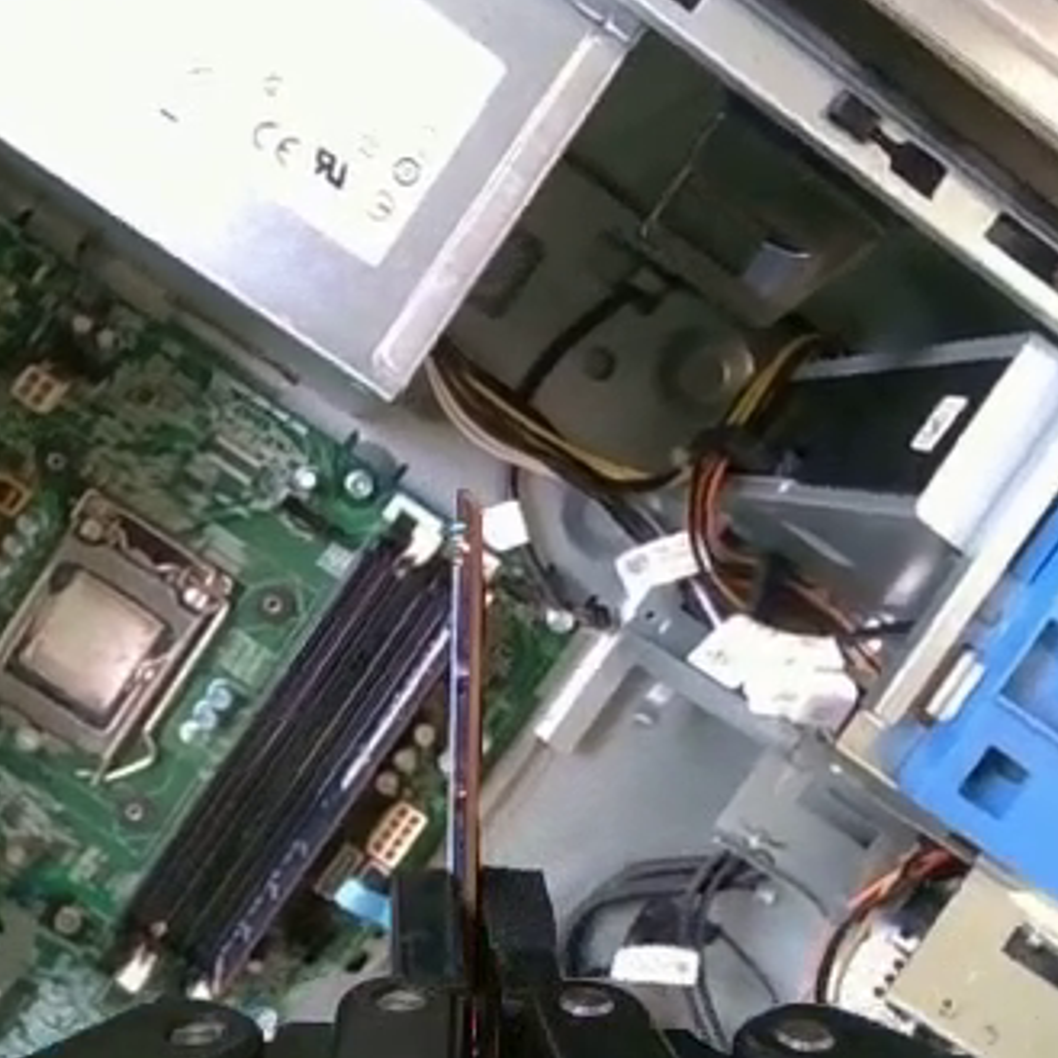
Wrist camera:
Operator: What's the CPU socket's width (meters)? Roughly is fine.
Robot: 0.05
